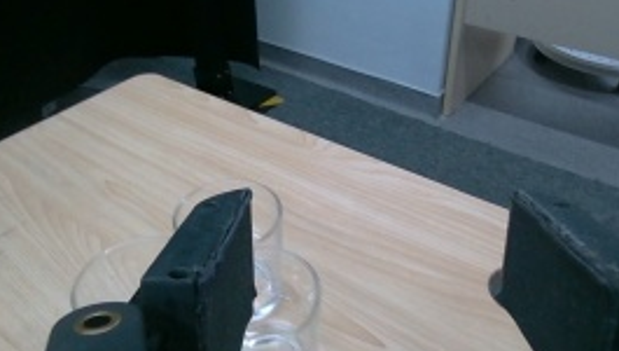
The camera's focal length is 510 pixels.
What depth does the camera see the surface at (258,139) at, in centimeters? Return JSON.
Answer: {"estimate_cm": 56.5}
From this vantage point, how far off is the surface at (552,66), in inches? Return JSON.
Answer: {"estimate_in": 74.5}
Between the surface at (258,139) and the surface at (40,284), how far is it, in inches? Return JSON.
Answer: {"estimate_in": 10.0}
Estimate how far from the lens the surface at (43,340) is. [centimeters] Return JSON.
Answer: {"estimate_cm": 37.5}
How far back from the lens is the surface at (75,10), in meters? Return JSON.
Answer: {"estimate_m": 1.585}
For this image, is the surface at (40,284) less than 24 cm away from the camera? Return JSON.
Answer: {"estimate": false}
